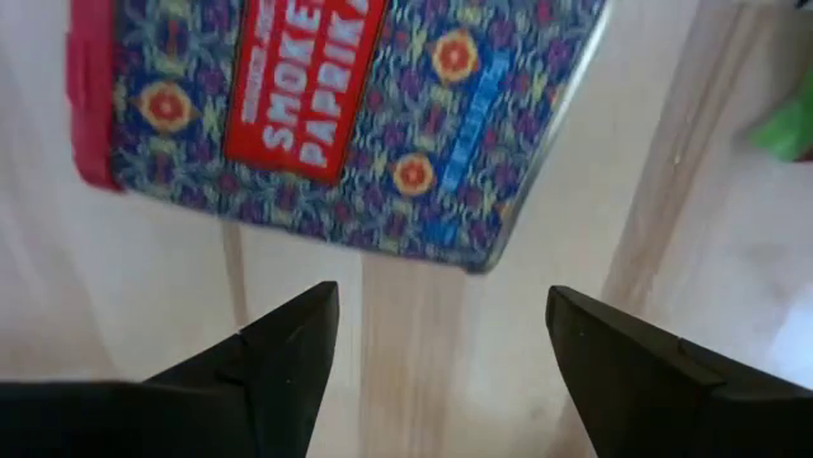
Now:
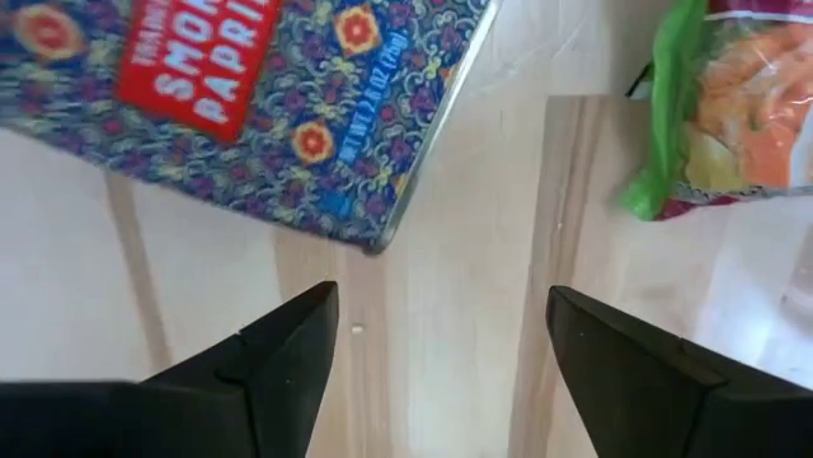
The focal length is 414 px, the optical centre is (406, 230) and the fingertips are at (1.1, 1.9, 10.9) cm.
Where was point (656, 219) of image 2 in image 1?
[800, 160]
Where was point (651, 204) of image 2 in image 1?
[796, 143]
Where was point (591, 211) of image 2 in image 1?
[716, 148]
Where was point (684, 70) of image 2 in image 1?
out of view
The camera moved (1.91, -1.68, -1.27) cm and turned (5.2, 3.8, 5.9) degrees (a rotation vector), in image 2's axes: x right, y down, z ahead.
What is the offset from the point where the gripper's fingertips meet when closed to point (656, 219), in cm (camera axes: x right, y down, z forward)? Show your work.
Match in image 1: (800, 160)
Lens distortion: small
Corrected for the turn = (800, 160) rotated by (-5.2, -3.8, -5.9) degrees = (739, 165)
Shift in x = 739 − 656 = 83 px
Pixels from centre = 739 − 406 = 333 px
Depth = (focal length × move right − pixels from centre × move ahead) ÷ shift = (414 × 1.91 − 333 × (-1.27)) ÷ 83 = (790.74 − (-422.91)) ÷ 83 = 1213.65 ÷ 83 = 14.6 cm
Right of the camera = (x − centre x) × depth ÷ focal length = (656 − 406) × 14.6 ÷ 414 = 8.8 cm
Down from the camera = (y − centre y) × depth ÷ focal length = (219 − 230) × 14.6 ÷ 414 = -0.4 cm
Offset = (right, down, depth) − fingertips = (8.8, -0.4, 14.6) − (1.1, 1.9, 10.9) = (7.7, -2.3, 3.7) cm
Would the fingertips close on that exact spot? no
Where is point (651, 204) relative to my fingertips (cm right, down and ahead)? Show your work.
Match in image 1: (796, 143)
Lens distortion: small
Corrected for the turn = (796, 143) rotated by (-5.2, -3.8, -5.9) degrees = (733, 150)
Shift in x = 733 − 651 = 82 px
Pixels from centre = 733 − 406 = 327 px
Depth = (focal length × move right − pixels from centre × move ahead) ÷ shift = (414 × 1.91 − 327 × (-1.27)) ÷ 82 = (790.74 − (-415.29)) ÷ 82 = 1206.03 ÷ 82 = 14.7 cm
Right of the camera = (x − centre x) × depth ÷ focal length = (651 − 406) × 14.7 ÷ 414 = 8.7 cm
Down from the camera = (y − centre y) × depth ÷ focal length = (204 − 230) × 14.7 ÷ 414 = -0.9 cm
Offset = (right, down, depth) − fingertips = (8.7, -0.9, 14.7) − (1.1, 1.9, 10.9) = (7.6, -2.8, 3.8) cm
Would the fingertips close on that exact spot? no
